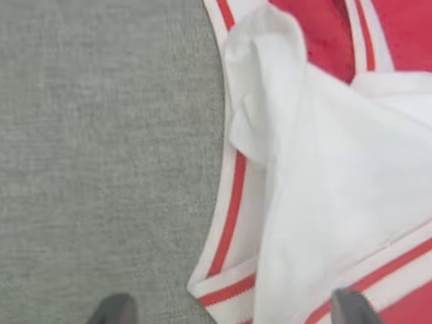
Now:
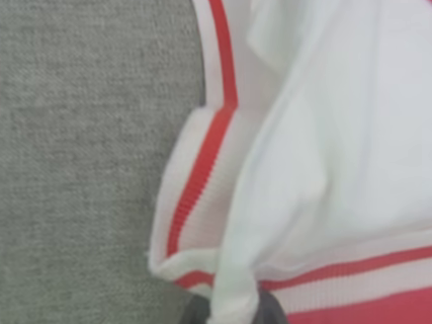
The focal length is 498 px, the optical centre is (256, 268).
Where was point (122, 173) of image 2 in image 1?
[162, 149]
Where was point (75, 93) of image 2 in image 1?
[124, 90]
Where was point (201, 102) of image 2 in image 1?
[222, 92]
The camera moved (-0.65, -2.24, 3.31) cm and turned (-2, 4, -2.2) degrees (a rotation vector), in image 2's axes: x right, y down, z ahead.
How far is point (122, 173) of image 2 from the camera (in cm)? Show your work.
Same point in image 1: (162, 149)
Lens distortion: small
Without the rotation = (162, 149) rotated by (2, -4, 2.2) degrees = (130, 124)
Shift in y = 124 - 173 = -49 px
Pixels from centre = 124 - 268 = -144 px
Depth = (focal length × move down - pixels from centre × move ahead) / shift = (498 × (-2.24) - (-144) × 3.31) / (-49) = (-1115.52 - (-476.64)) / (-49) = -638.88 / (-49) = 13.0 cm
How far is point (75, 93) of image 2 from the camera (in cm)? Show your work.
Same point in image 1: (124, 90)
Lens distortion: small
Without the rotation = (124, 90) rotated by (2, -4, 2.2) degrees = (92, 60)
Shift in y = 60 - 93 = -33 px
Pixels from centre = 60 - 268 = -208 px
Depth = (focal length × move down - pixels from centre × move ahead) / shift = (498 × (-2.24) - (-208) × 3.31) / (-33) = (-1115.52 - (-688.48)) / (-33) = -427.04 / (-33) = 12.9 cm
